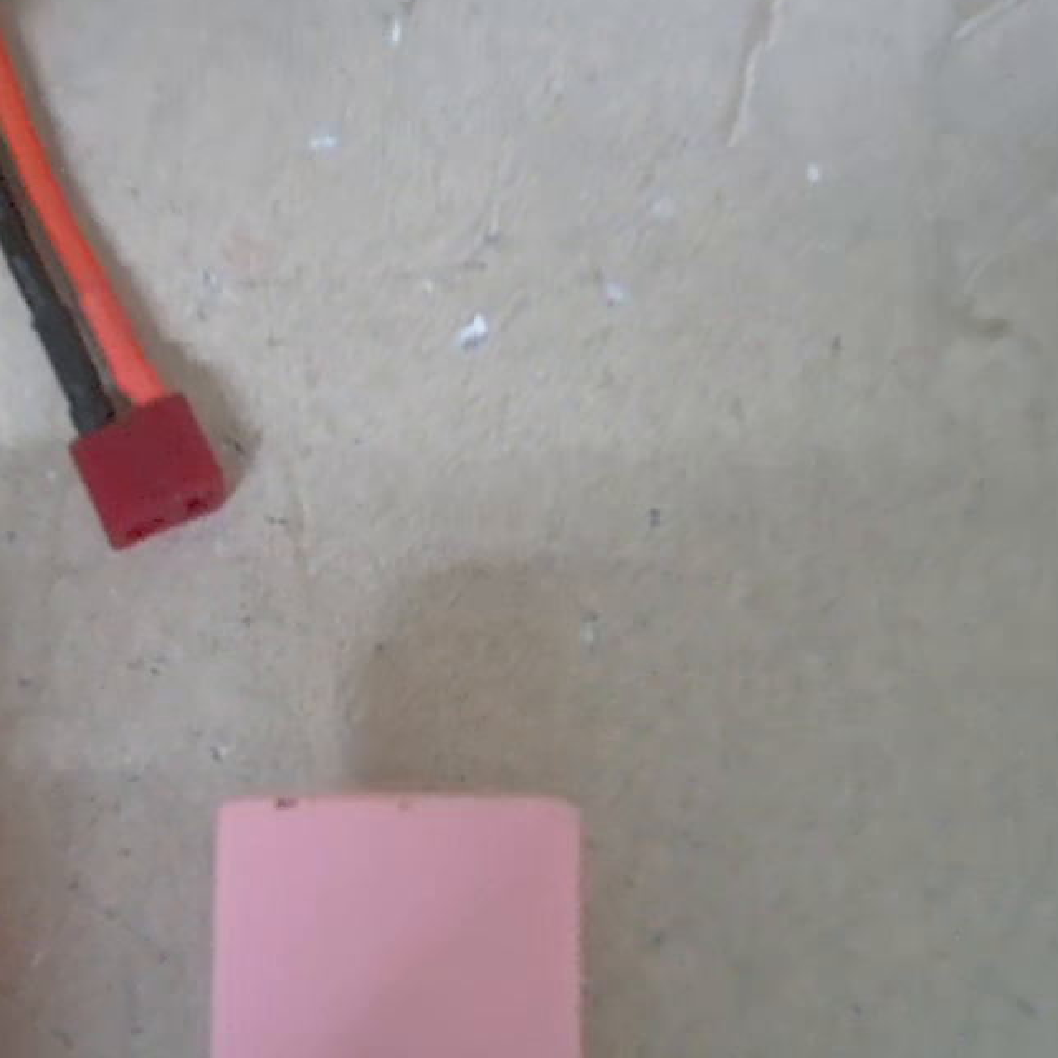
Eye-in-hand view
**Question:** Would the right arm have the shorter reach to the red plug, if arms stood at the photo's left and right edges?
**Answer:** no

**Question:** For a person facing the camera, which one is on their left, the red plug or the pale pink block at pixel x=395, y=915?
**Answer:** the pale pink block

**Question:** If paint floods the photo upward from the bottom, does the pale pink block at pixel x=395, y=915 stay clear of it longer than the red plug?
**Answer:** no

